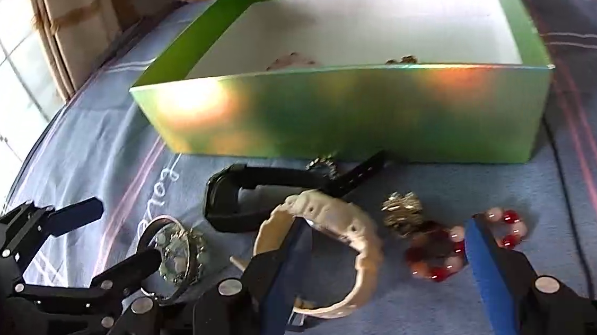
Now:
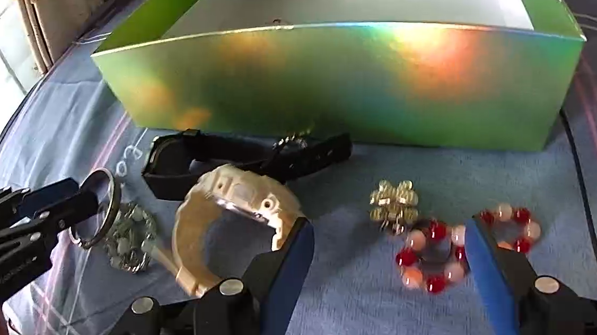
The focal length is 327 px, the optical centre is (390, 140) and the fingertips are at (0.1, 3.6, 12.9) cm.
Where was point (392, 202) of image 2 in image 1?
[400, 209]
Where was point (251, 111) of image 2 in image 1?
[281, 138]
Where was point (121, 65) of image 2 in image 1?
[160, 100]
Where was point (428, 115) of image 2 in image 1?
[428, 136]
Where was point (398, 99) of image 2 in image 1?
[403, 125]
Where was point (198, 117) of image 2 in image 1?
[231, 144]
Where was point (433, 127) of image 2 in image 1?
[433, 147]
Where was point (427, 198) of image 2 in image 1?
[429, 204]
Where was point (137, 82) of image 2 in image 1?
[174, 115]
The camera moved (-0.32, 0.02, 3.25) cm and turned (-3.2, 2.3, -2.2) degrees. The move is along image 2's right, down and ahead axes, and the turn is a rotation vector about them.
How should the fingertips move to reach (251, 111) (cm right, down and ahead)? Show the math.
Same point in image 1: (281, 138)
Lens distortion: too large to triangulate
Depth ≈ 16.3 cm
Right of the camera ≈ -7.4 cm
Down from the camera ≈ -1.6 cm
From the fingertips = (right, down, depth) − fingertips = (-7.4, -1.6, 16.3) − (0.1, 3.6, 12.9) = (-7.5, -5.2, 3.4) cm
Would the fingertips close on that exact spot? no
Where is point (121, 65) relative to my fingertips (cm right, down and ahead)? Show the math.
Same point in image 1: (160, 100)
Lens distortion: too large to triangulate
Depth ≈ 14.2 cm
Right of the camera ≈ -16.0 cm
Down from the camera ≈ -4.5 cm
From the fingertips = (right, down, depth) − fingertips = (-16.0, -4.5, 14.2) − (0.1, 3.6, 12.9) = (-16.1, -8.1, 1.3) cm
Would the fingertips close on that exact spot? no
